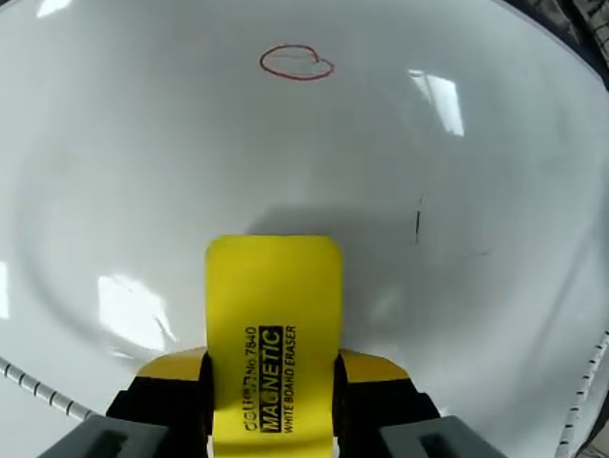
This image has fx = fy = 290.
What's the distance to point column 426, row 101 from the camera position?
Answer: It's about 15.4 centimeters away.
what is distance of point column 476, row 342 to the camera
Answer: 15.1 centimeters, roughly.
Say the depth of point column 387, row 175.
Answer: Maybe 14.8 centimeters.
